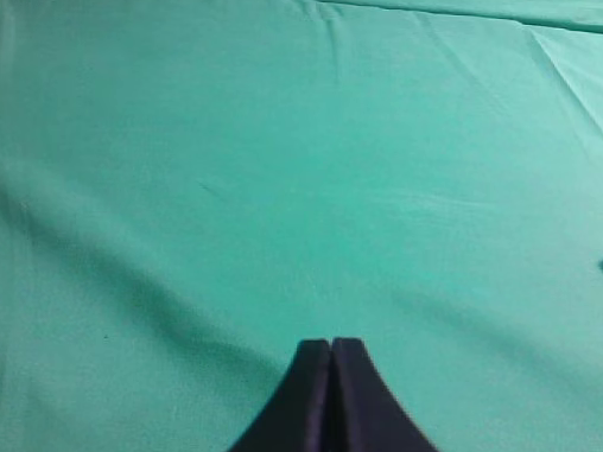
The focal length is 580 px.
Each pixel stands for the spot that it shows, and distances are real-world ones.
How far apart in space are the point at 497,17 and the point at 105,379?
48.8 cm

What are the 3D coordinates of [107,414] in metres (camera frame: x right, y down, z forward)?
(-0.074, 0.072, 0.228)

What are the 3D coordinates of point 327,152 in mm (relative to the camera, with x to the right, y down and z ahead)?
(17, -47, 376)

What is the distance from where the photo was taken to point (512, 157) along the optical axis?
0.382 meters

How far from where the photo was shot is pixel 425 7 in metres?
0.565

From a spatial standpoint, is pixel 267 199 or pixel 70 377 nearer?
pixel 70 377

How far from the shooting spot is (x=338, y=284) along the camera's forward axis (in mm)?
288

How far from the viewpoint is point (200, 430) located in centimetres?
22.4

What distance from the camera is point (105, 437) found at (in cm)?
22.1

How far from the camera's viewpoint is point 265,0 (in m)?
0.559

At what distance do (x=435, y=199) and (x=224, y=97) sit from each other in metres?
0.173

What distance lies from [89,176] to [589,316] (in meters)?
0.279

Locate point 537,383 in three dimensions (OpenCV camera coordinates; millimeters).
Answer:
(101, 68, 248)

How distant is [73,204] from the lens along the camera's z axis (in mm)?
321

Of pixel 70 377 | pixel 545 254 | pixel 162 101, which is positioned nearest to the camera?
pixel 70 377

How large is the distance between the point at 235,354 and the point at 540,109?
308 millimetres

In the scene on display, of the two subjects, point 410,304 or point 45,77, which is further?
point 45,77

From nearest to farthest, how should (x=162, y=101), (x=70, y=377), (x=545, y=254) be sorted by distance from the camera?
1. (x=70, y=377)
2. (x=545, y=254)
3. (x=162, y=101)

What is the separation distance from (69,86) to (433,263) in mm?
286

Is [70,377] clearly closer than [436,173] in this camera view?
Yes

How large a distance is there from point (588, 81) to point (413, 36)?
149 mm

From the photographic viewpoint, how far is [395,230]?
32.1cm

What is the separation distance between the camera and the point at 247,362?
0.814ft
